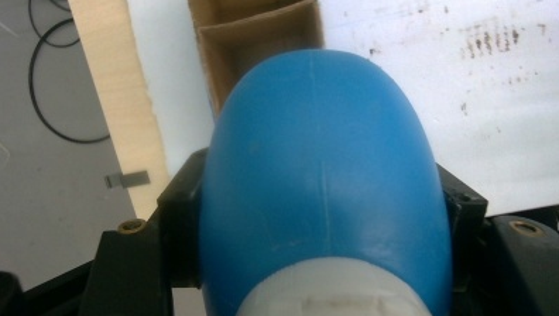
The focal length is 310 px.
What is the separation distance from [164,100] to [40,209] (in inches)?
42.90

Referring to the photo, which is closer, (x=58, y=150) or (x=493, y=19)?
(x=493, y=19)

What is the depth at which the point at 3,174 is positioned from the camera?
3.679 feet

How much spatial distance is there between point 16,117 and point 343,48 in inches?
48.97

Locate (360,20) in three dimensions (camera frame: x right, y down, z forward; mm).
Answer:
(103, -175, 389)

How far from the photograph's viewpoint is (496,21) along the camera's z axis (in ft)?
1.271

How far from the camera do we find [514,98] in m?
0.406

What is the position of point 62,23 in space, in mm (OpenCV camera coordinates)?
(-735, -458, 1013)

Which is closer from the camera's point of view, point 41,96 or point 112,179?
point 112,179

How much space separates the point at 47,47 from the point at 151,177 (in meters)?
0.935

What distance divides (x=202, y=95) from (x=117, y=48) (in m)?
0.137

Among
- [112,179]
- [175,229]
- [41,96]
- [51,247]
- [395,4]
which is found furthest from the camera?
[51,247]

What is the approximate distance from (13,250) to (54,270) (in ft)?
0.574

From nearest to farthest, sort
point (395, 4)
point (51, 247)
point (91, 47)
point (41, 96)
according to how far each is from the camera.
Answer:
point (395, 4), point (91, 47), point (41, 96), point (51, 247)

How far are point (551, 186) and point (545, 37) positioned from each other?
0.202m

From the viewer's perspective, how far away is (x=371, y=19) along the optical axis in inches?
15.28

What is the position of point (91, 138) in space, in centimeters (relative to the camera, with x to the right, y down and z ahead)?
(-68.5, -6.9, 109.1)

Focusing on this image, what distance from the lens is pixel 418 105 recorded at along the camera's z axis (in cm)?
40.9

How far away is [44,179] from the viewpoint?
112.5 cm

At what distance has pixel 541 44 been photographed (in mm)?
392

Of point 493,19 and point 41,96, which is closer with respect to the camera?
point 493,19

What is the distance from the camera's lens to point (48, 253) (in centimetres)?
118.6

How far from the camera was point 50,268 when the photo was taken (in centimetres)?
120.1
